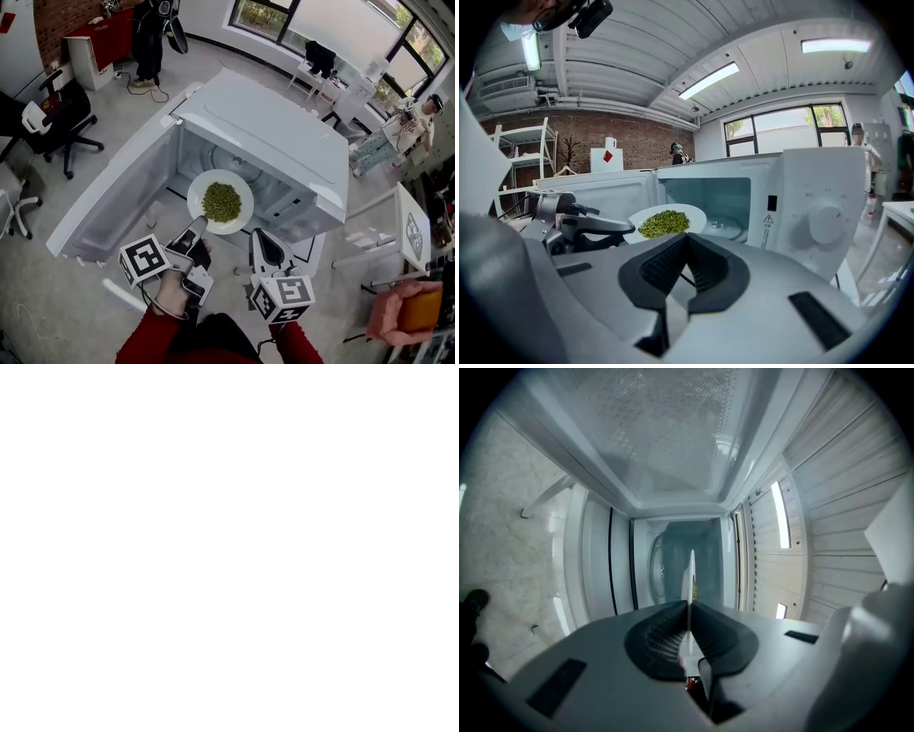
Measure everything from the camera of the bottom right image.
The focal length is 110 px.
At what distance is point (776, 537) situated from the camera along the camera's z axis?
1.811 m

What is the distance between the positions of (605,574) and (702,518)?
0.228 metres

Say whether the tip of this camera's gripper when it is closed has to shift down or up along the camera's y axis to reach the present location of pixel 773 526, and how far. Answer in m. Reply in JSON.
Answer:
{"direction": "up", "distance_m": 0.529}

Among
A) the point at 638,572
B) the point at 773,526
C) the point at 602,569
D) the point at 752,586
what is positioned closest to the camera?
the point at 602,569

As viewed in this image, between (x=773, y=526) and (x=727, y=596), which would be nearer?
(x=727, y=596)

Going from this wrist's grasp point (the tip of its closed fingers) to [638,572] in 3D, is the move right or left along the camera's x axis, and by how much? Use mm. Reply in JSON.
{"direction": "left", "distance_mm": 121}

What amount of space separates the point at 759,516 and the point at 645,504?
2.973 meters

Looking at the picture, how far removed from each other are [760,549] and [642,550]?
9.578 ft

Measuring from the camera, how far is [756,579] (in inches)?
101.76

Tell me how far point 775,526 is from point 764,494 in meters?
0.819

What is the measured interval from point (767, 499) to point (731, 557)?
2.698 m

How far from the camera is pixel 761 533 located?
7.646 feet

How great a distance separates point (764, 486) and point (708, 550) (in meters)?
2.718

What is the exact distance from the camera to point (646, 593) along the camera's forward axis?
23.5 cm

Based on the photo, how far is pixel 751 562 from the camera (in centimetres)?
266.9

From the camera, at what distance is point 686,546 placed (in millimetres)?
456

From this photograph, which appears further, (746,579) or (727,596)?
(746,579)

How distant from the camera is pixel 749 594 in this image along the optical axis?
2.641 meters

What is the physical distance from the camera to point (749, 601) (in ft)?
8.625

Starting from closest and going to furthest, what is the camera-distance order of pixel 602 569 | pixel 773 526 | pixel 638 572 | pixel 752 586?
pixel 602 569 < pixel 638 572 < pixel 773 526 < pixel 752 586

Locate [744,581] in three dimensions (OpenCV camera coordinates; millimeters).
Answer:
(1582, 900, 2712)

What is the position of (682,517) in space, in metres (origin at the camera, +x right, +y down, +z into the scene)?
(-0.010, -0.064, 0.217)

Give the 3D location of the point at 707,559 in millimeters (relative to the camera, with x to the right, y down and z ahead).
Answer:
(84, 46, 442)

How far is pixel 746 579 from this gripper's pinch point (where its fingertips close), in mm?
3153

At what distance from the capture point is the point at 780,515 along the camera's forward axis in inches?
52.38

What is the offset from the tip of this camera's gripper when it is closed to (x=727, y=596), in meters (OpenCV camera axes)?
(0.077, 0.049, 0.101)

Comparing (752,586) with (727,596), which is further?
(752,586)
